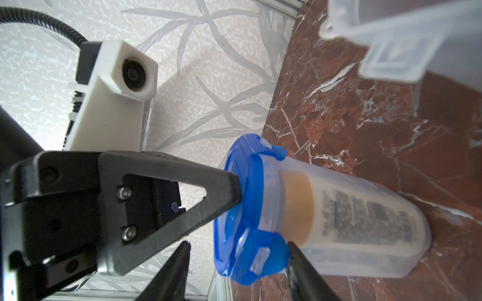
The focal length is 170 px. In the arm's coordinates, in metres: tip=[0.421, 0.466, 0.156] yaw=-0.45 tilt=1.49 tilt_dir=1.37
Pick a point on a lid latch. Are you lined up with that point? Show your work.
Lid latch: at (263, 256)
Spot straight below the gripper: (315, 260)
Offset right in the picture ≈ 0.013 m (measured parallel to the ground, though from here the point appears left of the landing spot)
Offset up in the picture ≈ -0.007 m (measured parallel to the ground, though from here the point appears above the landing spot)
Picture right, in the arm's axes = (cos(yaw), sin(yaw)) = (cos(-0.45), sin(-0.45)) = (0.900, -0.435)
Picture up, in the arm's axes = (-sin(yaw), cos(yaw)) = (0.435, 0.900)
Move = offset right · picture right + offset up · picture up = 0.013 · (0.900, -0.435) + (-0.007) · (0.435, 0.900) = (0.009, -0.012) m
New position = tip + move = (0.421, 0.466) + (0.009, -0.012) = (0.430, 0.454) m
Length of the move = √(0.009² + (-0.012)²) = 0.015 m
Lined up (within 0.02 m)? 0.015 < 0.02, so yes
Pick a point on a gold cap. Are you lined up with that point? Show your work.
Gold cap: at (299, 210)
Spot straight below the gripper: (315, 260)
Offset right in the picture ≈ 0.026 m (measured parallel to the ground, though from here the point appears left of the landing spot)
Offset up in the picture ≈ 0.013 m
Picture right, in the arm's axes = (cos(yaw), sin(yaw)) = (cos(-0.45), sin(-0.45)) = (0.900, -0.435)
Picture up, in the arm's axes = (-sin(yaw), cos(yaw)) = (0.435, 0.900)
Move = offset right · picture right + offset up · picture up = 0.026 · (0.900, -0.435) + 0.013 · (0.435, 0.900) = (0.029, 0.000) m
New position = tip + move = (0.421, 0.466) + (0.029, 0.000) = (0.450, 0.466) m
Length of the move = √(0.029² + 0.000²) = 0.029 m
Lined up (within 0.02 m)? 0.029 ≥ 0.02, so no
